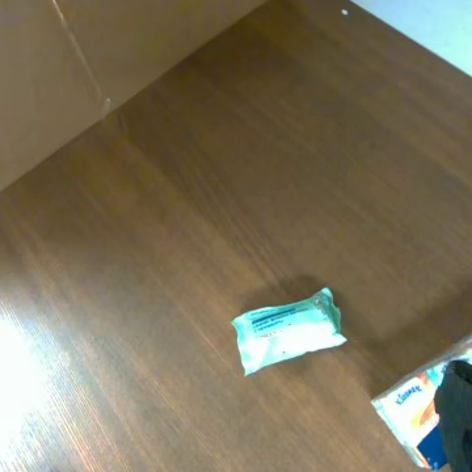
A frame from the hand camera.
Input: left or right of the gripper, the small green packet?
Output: Right, that's it.
